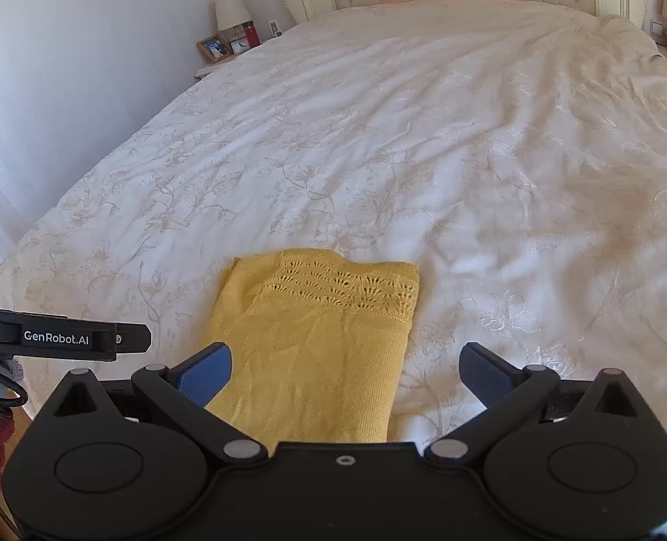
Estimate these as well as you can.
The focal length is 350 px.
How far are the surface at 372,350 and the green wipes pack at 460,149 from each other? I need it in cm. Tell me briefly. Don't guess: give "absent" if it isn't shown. absent
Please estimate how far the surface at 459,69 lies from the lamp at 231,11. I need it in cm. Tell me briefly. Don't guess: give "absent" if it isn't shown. It's about 153.1 cm.
